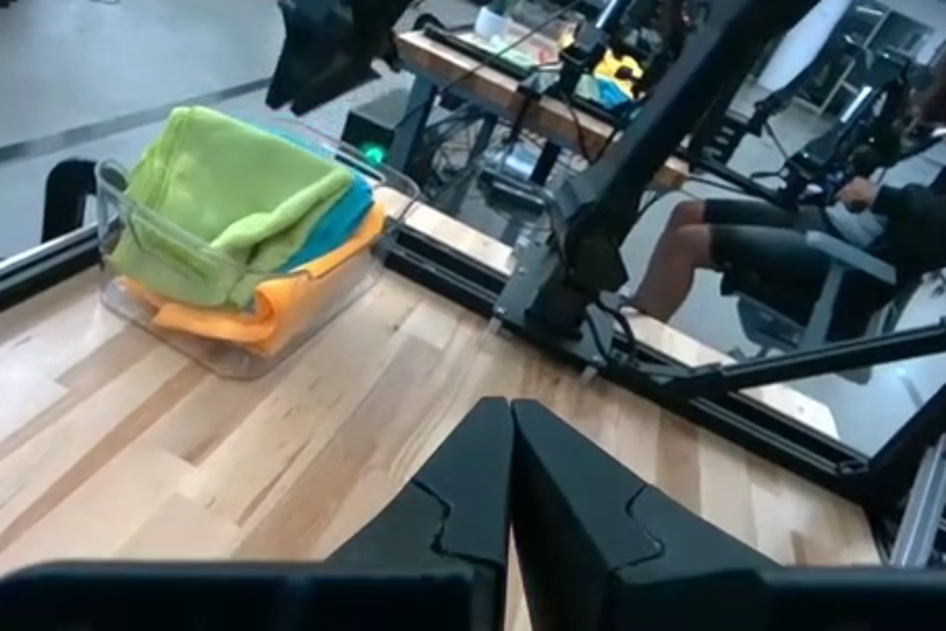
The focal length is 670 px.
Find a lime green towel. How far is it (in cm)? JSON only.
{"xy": [231, 183], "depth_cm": 53.8}
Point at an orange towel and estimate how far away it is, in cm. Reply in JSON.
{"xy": [299, 295], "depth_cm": 47.5}
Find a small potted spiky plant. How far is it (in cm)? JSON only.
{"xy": [492, 19], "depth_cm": 200.7}
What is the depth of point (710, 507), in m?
0.580
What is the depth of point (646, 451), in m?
0.614
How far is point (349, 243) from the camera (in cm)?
54.7
